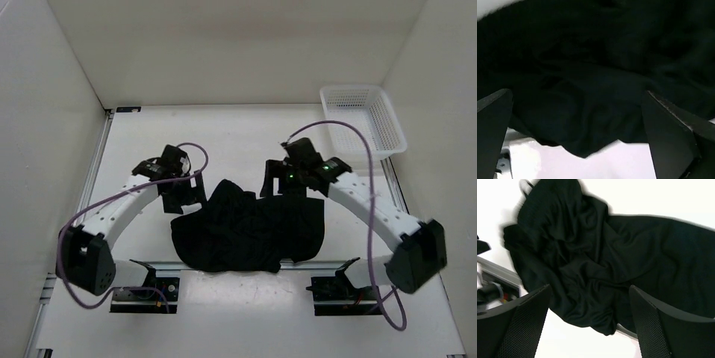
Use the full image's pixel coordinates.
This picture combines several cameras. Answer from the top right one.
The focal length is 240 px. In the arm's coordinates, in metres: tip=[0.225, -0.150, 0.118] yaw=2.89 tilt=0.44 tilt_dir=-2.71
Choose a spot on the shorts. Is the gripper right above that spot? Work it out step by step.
Shorts: pixel (624, 42)
Where the gripper would land: (547, 36)
Error right in the picture: about 0.074 m
Error up in the picture: about -0.014 m
Picture right, in the arm's axes = (cos(yaw), sin(yaw)) = (cos(2.89), sin(2.89)) = (-0.969, 0.249)
Picture up, in the arm's axes = (-sin(yaw), cos(yaw)) = (-0.249, -0.969)
Move = error right * picture right + error up * picture up = 0.074 * (-0.969, 0.249) + (-0.014) * (-0.249, -0.969) = (-0.068, 0.032) m
New position = tip + move = (0.225, -0.150) + (-0.068, 0.032) = (0.157, -0.118) m
Length of the move = sqrt((-0.068)^2 + 0.032^2) = 0.075 m
Lined up (within 0.02 m)? 0.075 >= 0.02, so no
